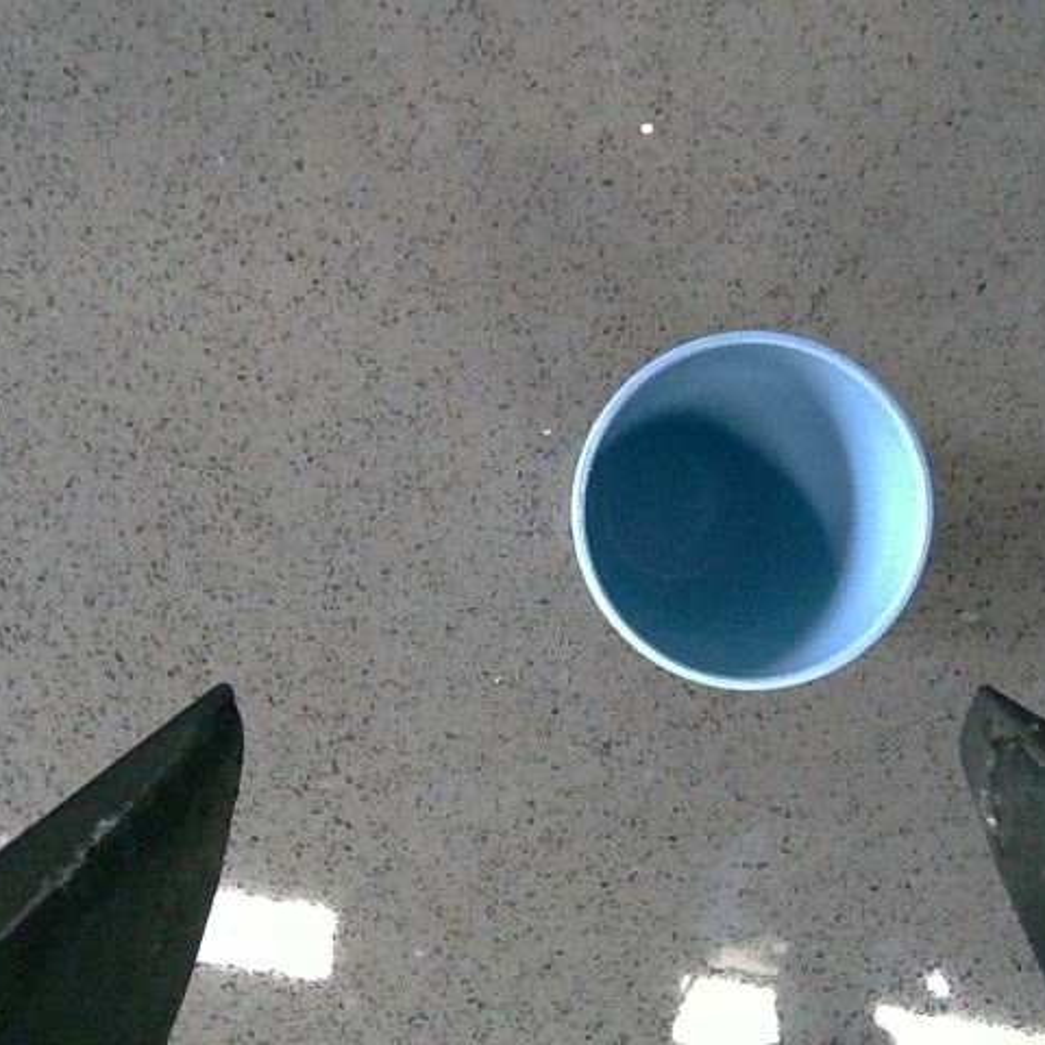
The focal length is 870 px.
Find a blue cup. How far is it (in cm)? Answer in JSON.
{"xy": [756, 488], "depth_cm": 28.8}
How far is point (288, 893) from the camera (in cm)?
29.8
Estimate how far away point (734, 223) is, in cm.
29.7
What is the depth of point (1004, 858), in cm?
9.2
